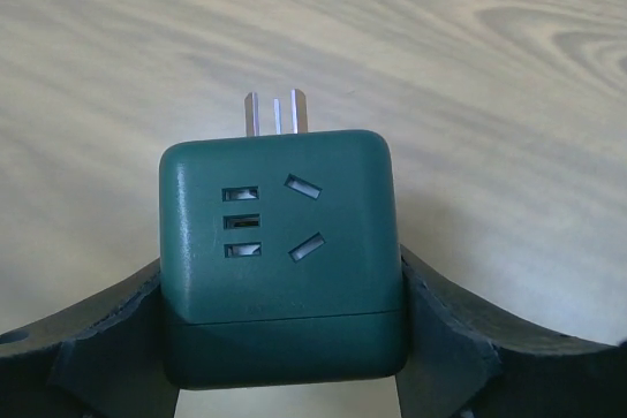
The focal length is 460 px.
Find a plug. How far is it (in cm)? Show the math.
Location: (282, 287)
Opposite edges: (274, 135), (288, 383)
Size in pixels = √((288 − 274)² + (383 − 135)²) = 248 px
Physical size ≈ 5.5 cm
Depth = focal length × physical size / size in pixels = 460 × 5.5 / 248 = 10.2 cm
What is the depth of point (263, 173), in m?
0.10
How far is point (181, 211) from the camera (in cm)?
10.2
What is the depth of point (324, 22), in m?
0.22
